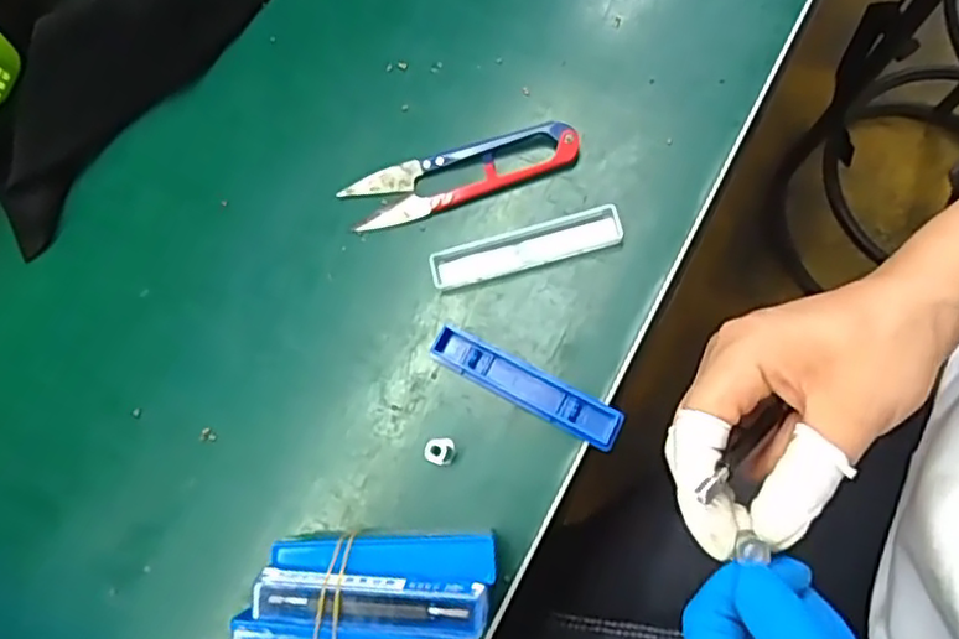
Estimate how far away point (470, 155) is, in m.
0.375
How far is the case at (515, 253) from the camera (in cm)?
36.8
